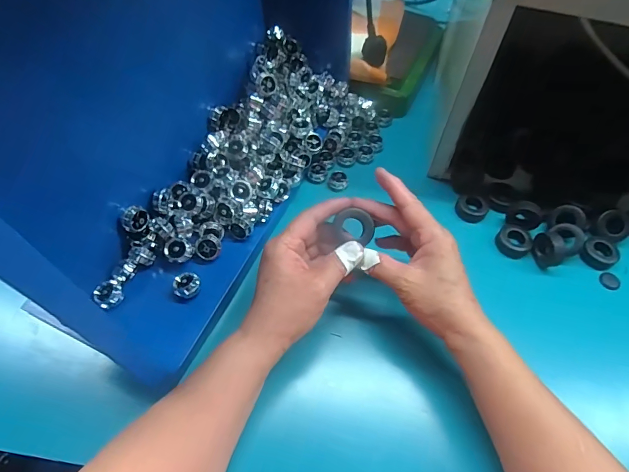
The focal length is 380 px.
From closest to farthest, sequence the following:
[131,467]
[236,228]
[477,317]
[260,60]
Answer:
[131,467] → [477,317] → [236,228] → [260,60]

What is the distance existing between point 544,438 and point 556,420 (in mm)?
15

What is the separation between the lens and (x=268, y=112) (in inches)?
17.85

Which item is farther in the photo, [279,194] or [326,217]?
[279,194]

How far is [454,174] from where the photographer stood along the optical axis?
1.612 ft

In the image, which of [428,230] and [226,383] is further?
[428,230]

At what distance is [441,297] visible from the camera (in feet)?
0.989

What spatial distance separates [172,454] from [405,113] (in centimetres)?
49.5

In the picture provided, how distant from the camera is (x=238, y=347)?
11.59 inches

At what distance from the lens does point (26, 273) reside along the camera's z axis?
0.585 ft

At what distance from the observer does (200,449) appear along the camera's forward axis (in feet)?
0.884

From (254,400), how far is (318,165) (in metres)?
0.291

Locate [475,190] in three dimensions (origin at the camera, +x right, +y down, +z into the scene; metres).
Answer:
(0.205, -0.057, 0.481)

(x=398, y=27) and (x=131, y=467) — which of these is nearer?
(x=131, y=467)

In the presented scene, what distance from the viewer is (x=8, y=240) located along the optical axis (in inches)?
6.42

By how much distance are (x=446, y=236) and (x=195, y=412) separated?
0.236 meters

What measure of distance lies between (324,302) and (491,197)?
0.294 m

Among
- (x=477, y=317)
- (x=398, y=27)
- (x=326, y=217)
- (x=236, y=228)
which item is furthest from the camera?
(x=398, y=27)

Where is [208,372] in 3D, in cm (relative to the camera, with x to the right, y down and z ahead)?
(-7.9, 10.3, 29.1)

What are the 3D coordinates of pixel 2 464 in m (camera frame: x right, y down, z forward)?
(-0.399, 0.293, 0.505)

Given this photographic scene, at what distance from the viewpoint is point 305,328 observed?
0.304 metres

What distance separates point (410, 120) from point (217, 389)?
44.0 cm

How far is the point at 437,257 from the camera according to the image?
311 mm
